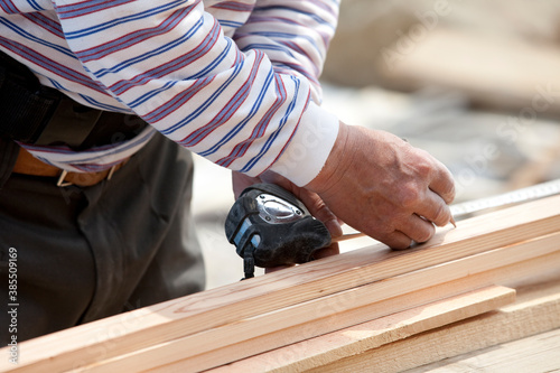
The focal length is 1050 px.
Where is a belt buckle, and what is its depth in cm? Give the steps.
Pixel: (67, 184)
Endpoints: (56, 182), (113, 173)
Size in the image = √((113 − 56)² + (182 − 173)²) = 58 px
True size ≈ 5.3 cm
Depth = focal length × true size / size in the image = 1050 × 5.3 / 58 = 95.9 cm
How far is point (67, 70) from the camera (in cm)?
85.2
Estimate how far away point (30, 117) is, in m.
0.88
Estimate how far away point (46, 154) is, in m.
0.91
